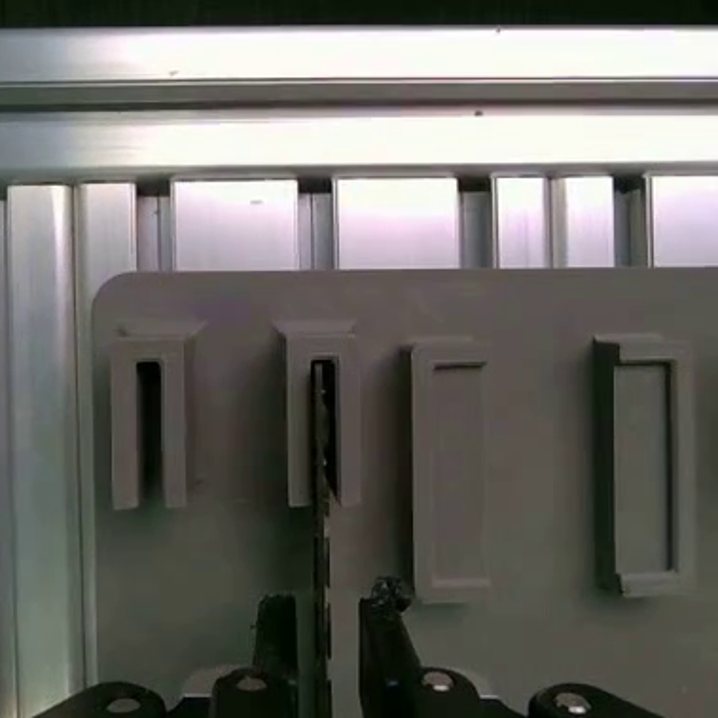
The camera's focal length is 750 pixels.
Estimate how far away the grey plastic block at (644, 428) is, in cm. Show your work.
Physical size ~ 5.9 cm
Edges: (644, 336), (644, 595)
Size in pixels = 595 - 336 = 259 px
Distance from the camera = focal length * physical size / size in pixels = 750 * 5.9 / 259 = 17.1 cm
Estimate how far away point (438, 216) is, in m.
0.18
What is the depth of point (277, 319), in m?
0.18
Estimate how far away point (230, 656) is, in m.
0.18
